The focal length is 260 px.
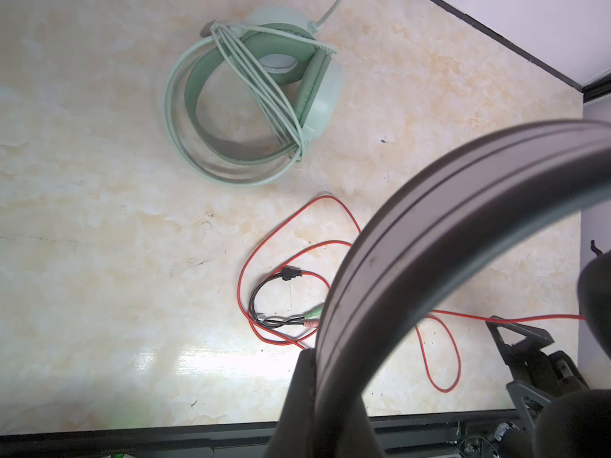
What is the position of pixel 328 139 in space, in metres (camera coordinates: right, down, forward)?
(0.038, -0.132, 0.395)

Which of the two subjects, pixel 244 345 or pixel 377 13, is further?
pixel 377 13

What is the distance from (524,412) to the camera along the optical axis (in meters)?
0.26

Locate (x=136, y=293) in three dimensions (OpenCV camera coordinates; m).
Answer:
(-0.199, 0.071, 0.318)

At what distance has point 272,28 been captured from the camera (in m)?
0.28

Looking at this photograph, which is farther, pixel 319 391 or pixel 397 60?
pixel 397 60

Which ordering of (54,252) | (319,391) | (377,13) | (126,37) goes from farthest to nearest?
(377,13) → (126,37) → (54,252) → (319,391)

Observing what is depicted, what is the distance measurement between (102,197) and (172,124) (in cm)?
11.4

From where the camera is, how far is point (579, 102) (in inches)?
23.55

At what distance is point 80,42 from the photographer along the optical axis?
0.31 meters

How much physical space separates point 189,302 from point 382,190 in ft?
1.06

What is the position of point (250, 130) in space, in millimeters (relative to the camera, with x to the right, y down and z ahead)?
(-76, -130, 360)

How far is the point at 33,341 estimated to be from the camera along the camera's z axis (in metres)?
0.29

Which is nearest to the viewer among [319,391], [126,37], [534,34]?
[319,391]

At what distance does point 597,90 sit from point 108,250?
1.10m

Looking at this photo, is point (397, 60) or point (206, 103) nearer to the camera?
point (206, 103)

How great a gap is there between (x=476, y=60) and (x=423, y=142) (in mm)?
231

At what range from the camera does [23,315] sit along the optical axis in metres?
0.29

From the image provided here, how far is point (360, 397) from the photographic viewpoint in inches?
2.50

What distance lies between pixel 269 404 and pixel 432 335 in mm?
285

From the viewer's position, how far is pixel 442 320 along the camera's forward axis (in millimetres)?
449

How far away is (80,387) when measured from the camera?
302mm

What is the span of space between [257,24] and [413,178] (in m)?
0.29
